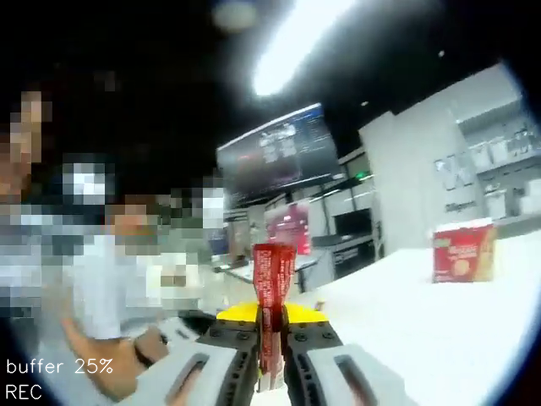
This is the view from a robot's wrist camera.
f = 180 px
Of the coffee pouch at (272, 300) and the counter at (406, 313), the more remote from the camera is the counter.
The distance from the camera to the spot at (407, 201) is 7 ft.
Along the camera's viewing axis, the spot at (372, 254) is 8 ft out.
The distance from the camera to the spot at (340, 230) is 12 ft.
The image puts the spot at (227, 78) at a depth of 5 ft.
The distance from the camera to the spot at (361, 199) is 12 ft.
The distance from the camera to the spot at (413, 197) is 6 ft.
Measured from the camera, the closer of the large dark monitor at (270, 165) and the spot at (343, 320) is the spot at (343, 320).
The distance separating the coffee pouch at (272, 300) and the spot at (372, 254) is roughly 10 ft.
